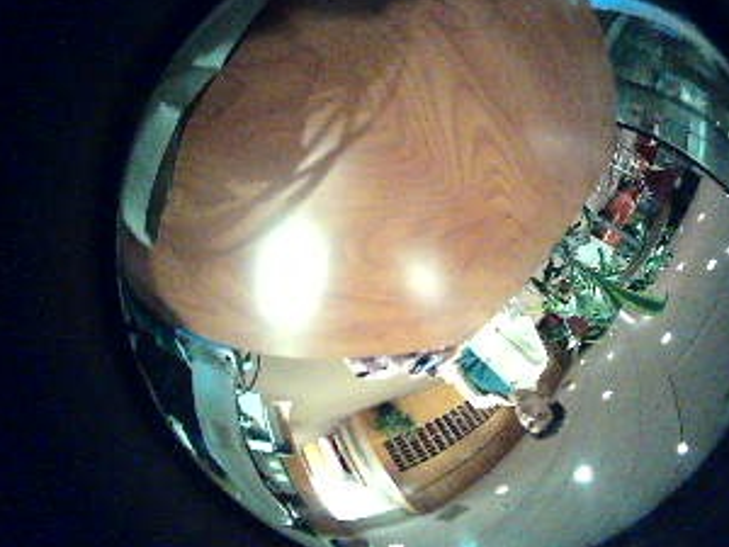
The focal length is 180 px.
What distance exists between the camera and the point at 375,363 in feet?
1.832

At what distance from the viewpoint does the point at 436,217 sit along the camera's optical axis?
0.439 ft

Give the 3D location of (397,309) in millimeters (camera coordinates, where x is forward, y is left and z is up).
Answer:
(206, -35, -41)

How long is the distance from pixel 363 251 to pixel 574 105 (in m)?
0.285

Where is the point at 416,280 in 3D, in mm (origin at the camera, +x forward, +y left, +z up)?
(181, -51, -8)

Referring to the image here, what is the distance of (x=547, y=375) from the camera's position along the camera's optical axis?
10.892ft

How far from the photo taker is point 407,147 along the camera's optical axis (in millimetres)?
94

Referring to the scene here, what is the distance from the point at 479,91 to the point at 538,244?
0.265 metres

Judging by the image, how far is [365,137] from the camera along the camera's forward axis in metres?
0.089

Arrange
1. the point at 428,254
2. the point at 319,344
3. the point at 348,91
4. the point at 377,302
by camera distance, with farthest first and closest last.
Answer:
the point at 319,344 → the point at 377,302 → the point at 428,254 → the point at 348,91

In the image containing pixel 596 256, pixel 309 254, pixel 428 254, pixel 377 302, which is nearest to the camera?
pixel 309 254

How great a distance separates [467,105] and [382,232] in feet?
0.359

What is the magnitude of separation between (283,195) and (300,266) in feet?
0.170

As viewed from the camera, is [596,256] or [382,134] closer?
[382,134]

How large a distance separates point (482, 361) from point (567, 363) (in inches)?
240.91

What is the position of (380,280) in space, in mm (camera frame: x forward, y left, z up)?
(169, -14, -7)

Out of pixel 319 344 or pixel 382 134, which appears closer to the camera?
pixel 382 134

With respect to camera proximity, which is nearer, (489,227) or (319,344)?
(489,227)

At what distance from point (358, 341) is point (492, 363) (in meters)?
0.688

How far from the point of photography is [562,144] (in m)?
0.086

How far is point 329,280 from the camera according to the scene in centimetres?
15.6

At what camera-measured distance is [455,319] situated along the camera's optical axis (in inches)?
10.75

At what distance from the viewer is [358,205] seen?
0.386ft
